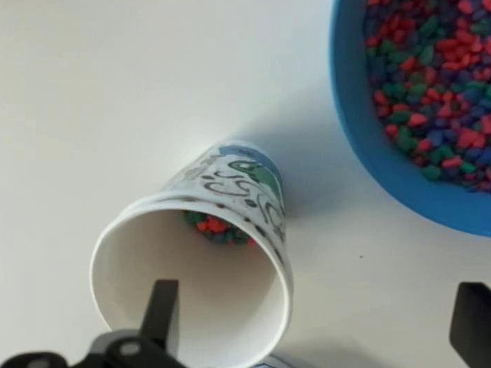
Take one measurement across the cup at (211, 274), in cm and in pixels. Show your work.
True size ~ 8.4 cm
Edge pixels: (155, 193), (267, 354)
Apparent size = sqrt((267 - 155)**2 + (354 - 193)**2) = 196 px
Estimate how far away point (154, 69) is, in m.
0.295
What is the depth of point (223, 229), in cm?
31.7
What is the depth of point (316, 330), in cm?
36.6
